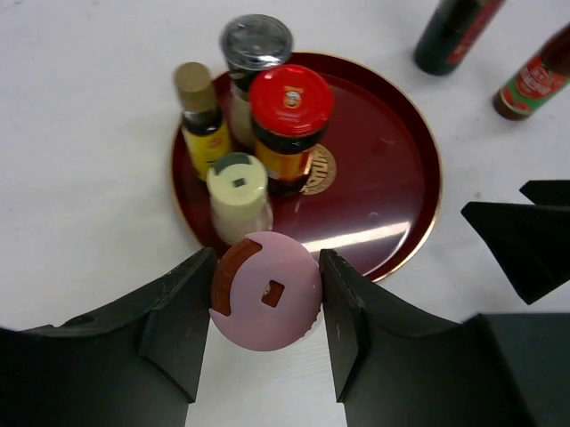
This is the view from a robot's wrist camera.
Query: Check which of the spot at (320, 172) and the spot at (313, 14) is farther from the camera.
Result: spot at (313, 14)
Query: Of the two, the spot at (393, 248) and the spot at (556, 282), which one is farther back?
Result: spot at (393, 248)
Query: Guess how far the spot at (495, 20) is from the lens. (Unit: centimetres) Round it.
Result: 51
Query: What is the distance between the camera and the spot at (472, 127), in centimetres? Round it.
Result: 44
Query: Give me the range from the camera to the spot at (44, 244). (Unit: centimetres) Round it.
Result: 36
